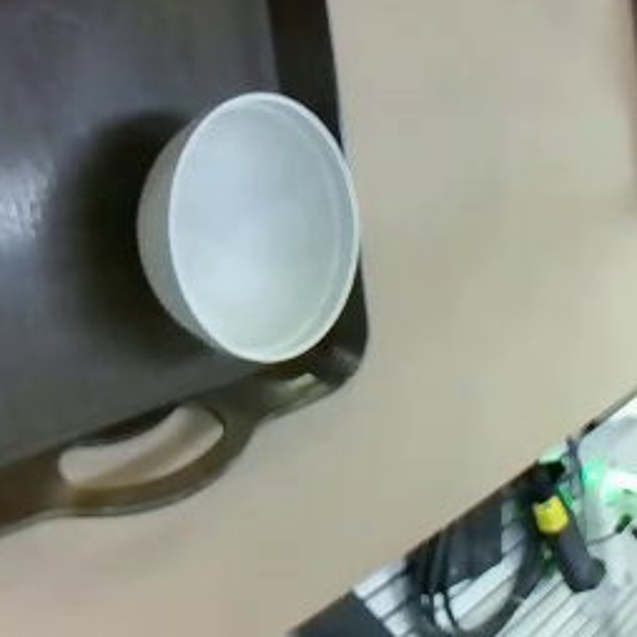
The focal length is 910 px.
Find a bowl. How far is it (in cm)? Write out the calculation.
Pixel: (247, 201)
Edges: (248, 94), (248, 359)
Span in the image = 359 - 94 = 265 px
Physical span ≈ 11.6 cm
Depth = focal length * physical span / span in the image = 910 * 11.6 / 265 = 39.8 cm
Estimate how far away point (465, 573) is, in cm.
88.9
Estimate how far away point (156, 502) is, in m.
0.379
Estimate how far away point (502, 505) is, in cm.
94.1
